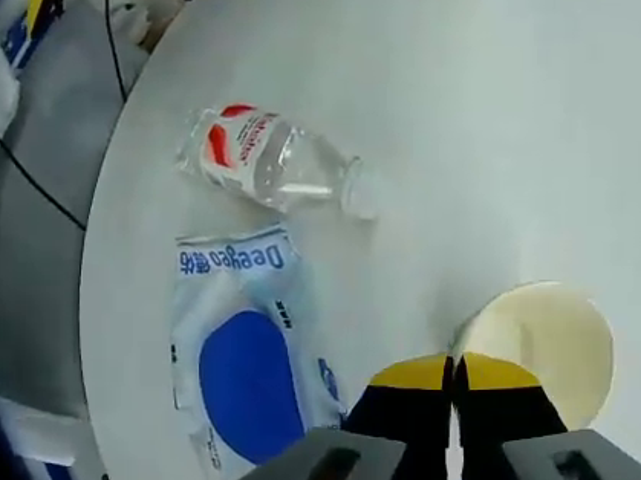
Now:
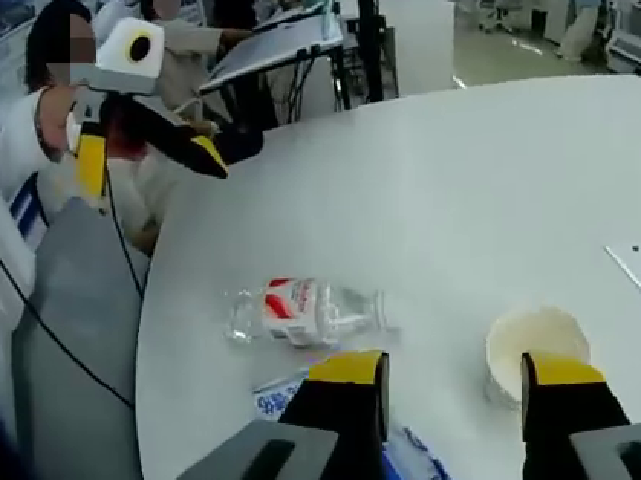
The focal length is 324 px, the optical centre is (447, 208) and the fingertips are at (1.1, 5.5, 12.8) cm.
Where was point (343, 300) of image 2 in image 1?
[316, 160]
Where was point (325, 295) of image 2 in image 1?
[279, 147]
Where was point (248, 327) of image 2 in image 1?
[187, 161]
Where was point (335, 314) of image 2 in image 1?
[297, 177]
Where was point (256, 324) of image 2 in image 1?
[194, 161]
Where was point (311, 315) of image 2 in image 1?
[251, 169]
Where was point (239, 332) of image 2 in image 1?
[185, 162]
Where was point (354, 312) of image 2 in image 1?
[324, 182]
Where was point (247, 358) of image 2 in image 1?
[190, 196]
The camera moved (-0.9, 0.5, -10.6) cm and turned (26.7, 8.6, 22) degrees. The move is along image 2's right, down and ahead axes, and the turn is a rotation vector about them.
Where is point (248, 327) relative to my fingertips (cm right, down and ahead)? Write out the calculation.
Same point in image 1: (187, 161)
Lens distortion: too large to triangulate
Depth ≈ 22.8 cm
Right of the camera ≈ -17.3 cm
Down from the camera ≈ 10.4 cm
Offset = (right, down, depth) - fingertips = (-17.3, 10.4, 22.8) - (1.1, 5.5, 12.8) = (-18.4, 4.9, 10.0) cm
Would closing now pinch that exact spot? no
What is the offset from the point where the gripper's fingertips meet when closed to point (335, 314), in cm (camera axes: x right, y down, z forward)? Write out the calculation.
Same point in image 1: (297, 177)
Lens distortion: small
Without the rotation = (297, 177) rotated by (-26.7, -8.6, -22) degrees = (242, 421)
Parallax in y = 421 - 314 = 107 px
Pixels from centre = 421 - 208 = 213 px
Depth = (focal length × move down - pixels from centre × move ahead) / parallax = (324 × 0.5 - 213 × (-10.6)) / 107 = (162 - (-2257.8)) / 107 = 2419.8 / 107 = 22.6 cm
Right of the camera ≈ -8.5 cm
Down from the camera ≈ 8.0 cm
Offset = (right, down, depth) - fingertips = (-8.5, 8.0, 22.6) - (1.1, 5.5, 12.8) = (-9.6, 2.5, 9.8) cm
Would closing now pinch that exact spot? no
